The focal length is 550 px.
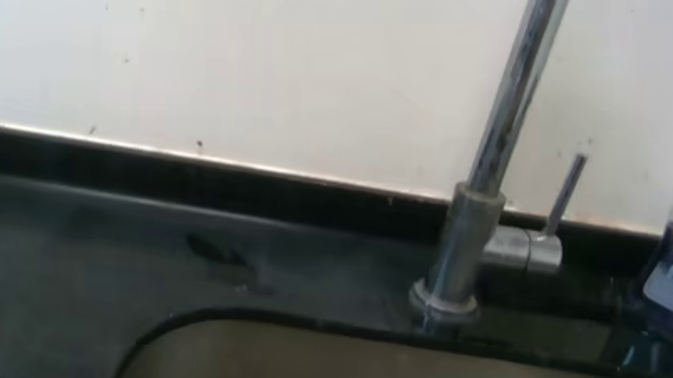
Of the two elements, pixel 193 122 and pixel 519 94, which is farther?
pixel 193 122

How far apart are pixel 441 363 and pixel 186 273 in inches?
7.73

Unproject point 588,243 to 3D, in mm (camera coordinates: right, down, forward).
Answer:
(228, 51, 529)

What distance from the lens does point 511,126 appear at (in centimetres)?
39.0

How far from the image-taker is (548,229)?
1.427 feet

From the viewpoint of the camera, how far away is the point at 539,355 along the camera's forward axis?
1.333 feet

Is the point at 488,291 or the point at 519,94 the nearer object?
the point at 519,94

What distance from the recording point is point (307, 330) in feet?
1.251

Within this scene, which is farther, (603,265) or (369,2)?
(603,265)

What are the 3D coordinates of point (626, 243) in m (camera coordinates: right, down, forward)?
(0.262, 0.051, 0.530)

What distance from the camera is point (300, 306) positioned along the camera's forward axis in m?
0.396

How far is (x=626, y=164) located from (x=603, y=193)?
3.1 centimetres

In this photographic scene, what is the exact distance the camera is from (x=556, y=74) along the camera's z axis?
48.6cm

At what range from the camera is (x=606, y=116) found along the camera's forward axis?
50.1cm

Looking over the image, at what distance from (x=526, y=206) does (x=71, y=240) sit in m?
0.402

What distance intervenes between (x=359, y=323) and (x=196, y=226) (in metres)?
0.171

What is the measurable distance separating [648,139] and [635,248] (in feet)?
0.326

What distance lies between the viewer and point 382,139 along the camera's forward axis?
1.624ft

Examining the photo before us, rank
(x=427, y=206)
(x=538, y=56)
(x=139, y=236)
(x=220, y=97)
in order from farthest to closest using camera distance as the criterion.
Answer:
(x=427, y=206)
(x=220, y=97)
(x=139, y=236)
(x=538, y=56)

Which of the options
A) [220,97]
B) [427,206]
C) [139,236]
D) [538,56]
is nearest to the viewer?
[538,56]

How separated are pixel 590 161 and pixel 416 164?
153mm

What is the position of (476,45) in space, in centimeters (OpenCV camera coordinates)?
(11.1, -11.5, 46.9)

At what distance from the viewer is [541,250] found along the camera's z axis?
1.382ft
